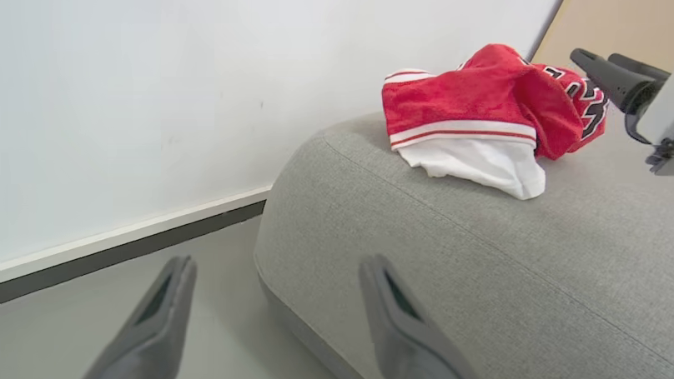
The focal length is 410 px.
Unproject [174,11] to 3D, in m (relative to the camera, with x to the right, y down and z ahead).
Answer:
(-0.212, -0.235, 0.529)

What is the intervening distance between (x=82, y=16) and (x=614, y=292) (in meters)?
0.602

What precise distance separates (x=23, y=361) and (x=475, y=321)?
54.8 cm

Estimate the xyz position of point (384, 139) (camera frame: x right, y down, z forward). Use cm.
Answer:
(5.4, -5.8, 50.4)

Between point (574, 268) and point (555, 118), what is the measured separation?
15.0cm

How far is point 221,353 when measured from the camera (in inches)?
22.31

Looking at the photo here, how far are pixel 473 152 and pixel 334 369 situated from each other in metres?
0.328

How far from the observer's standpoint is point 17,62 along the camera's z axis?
40.9cm

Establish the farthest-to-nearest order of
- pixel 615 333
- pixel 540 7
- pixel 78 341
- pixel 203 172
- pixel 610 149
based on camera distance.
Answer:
pixel 540 7 → pixel 203 172 → pixel 610 149 → pixel 78 341 → pixel 615 333

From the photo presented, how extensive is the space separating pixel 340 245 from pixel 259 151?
0.391 m

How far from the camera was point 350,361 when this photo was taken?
496 mm

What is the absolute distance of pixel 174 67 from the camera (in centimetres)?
56.8

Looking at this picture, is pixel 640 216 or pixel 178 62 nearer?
pixel 640 216

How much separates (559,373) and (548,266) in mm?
91

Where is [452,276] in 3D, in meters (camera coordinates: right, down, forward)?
(0.109, 0.084, 0.404)

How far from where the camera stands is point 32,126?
447mm

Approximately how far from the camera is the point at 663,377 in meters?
0.334

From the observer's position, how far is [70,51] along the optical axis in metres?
0.449

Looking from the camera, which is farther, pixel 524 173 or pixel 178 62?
pixel 178 62

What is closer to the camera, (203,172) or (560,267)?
(560,267)

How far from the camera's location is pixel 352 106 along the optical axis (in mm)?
967

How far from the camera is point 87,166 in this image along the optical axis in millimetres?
527

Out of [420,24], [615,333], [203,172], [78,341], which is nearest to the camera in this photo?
[615,333]
